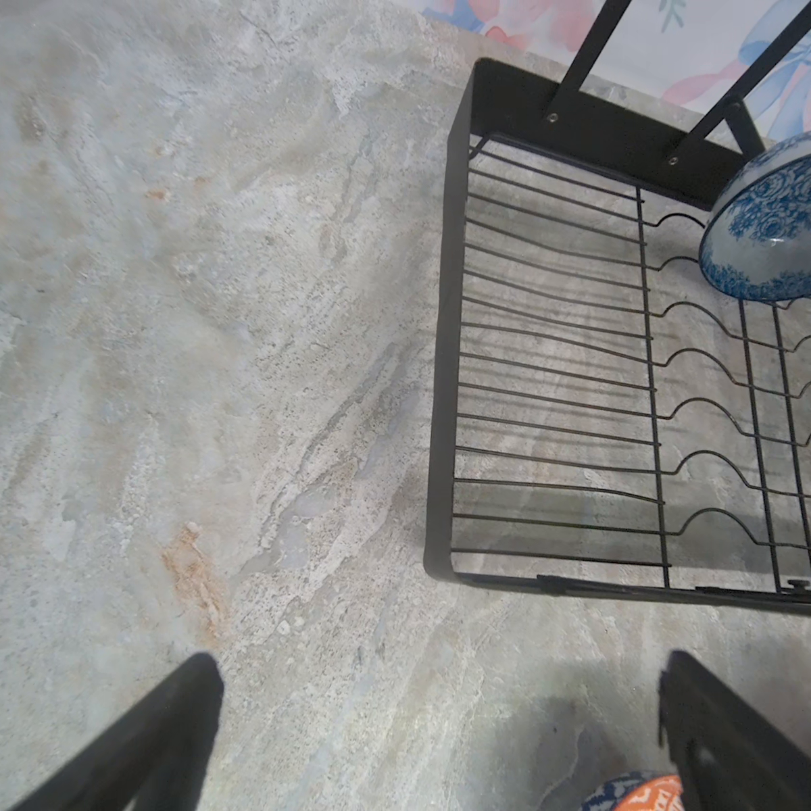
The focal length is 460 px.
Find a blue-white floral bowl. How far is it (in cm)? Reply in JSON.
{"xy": [782, 234], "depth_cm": 31.0}
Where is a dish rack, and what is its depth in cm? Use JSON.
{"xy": [647, 440], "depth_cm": 32.2}
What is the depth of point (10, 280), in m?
0.231
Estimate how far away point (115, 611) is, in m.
0.213
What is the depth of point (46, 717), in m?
0.197
